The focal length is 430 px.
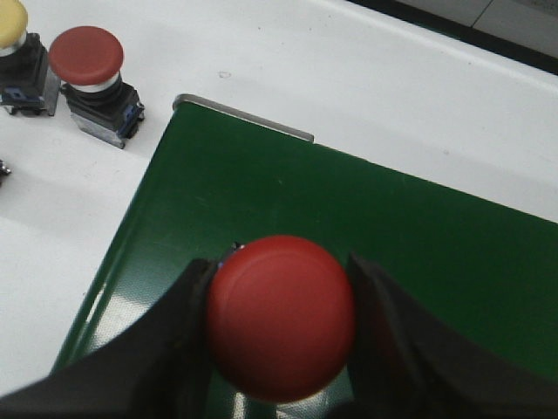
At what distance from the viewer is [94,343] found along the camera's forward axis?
0.607 feet

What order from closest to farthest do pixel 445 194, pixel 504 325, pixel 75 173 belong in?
pixel 504 325, pixel 445 194, pixel 75 173

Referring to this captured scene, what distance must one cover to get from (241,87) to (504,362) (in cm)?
28.5

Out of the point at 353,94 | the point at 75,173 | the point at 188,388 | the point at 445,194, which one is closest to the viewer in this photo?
the point at 188,388

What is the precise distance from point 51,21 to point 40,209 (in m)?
0.15

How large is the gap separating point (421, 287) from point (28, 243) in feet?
0.75

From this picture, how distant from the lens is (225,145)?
23.0 centimetres

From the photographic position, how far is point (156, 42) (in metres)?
0.33

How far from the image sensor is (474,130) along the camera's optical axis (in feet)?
1.13

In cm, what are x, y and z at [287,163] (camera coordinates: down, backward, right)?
(-1.4, -23.1, 0.4)

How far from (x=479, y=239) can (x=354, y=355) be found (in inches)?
5.87

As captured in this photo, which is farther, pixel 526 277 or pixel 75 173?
pixel 75 173

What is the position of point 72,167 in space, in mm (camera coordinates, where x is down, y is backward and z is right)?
(-15, -287, -138)

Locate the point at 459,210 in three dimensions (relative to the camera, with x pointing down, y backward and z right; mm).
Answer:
(11, -236, 99)

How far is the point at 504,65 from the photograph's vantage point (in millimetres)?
378

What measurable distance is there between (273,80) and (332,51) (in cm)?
6.0

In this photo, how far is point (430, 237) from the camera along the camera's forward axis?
227mm

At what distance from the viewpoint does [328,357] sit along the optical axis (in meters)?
0.10

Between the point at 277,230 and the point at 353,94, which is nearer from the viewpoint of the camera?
the point at 277,230

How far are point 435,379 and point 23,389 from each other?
0.210 ft

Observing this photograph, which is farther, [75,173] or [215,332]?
[75,173]

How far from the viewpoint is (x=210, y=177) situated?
22.3cm

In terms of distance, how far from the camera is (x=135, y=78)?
320 millimetres
